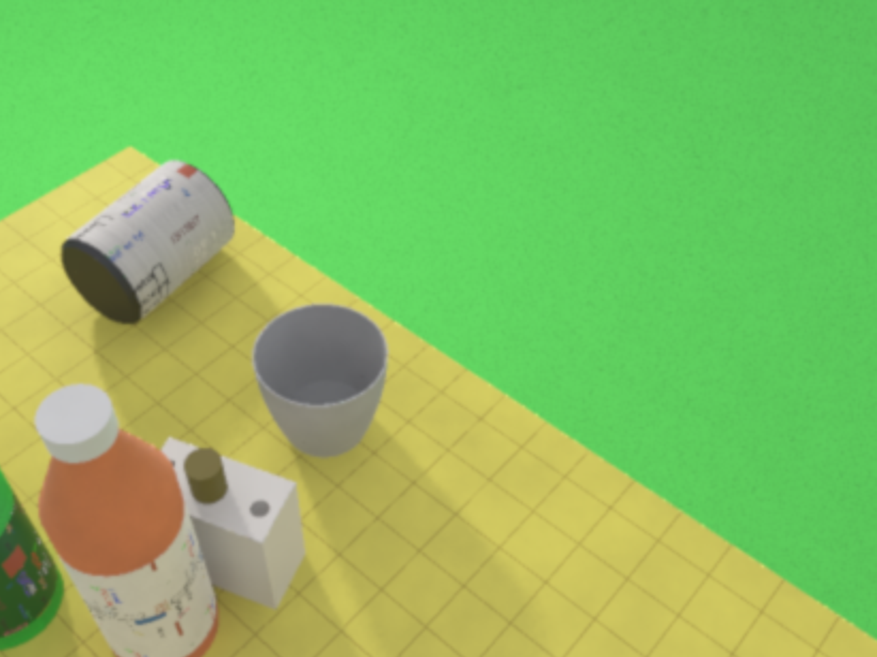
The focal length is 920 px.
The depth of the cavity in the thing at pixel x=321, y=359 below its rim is 6.3 cm.
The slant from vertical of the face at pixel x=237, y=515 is 89 deg.
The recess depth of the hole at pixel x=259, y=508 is 0.8 cm.
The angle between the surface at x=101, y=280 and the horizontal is 89 deg.
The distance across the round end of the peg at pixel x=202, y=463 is 2.0 cm.
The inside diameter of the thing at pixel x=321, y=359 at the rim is 8.0 cm.
